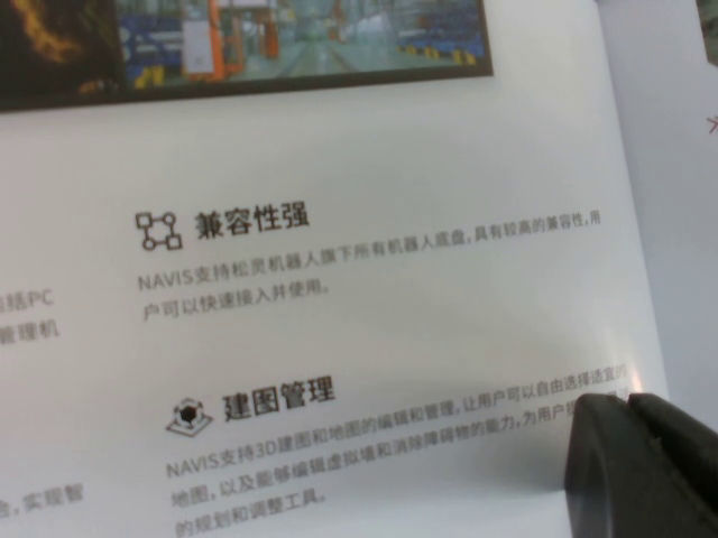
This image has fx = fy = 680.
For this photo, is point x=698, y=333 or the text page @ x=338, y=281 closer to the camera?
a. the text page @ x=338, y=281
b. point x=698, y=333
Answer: a.
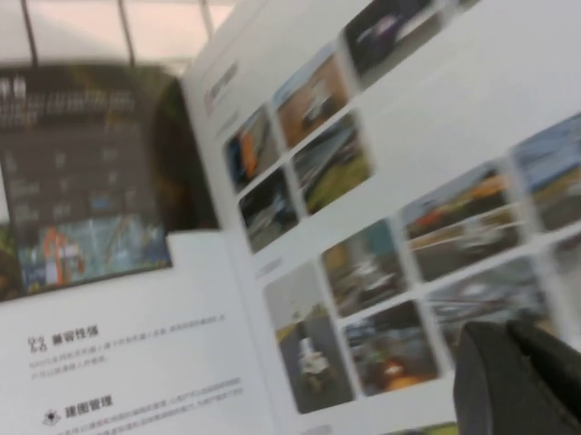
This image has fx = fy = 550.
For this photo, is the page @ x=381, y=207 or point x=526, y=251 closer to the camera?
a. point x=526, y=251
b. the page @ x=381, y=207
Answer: a.
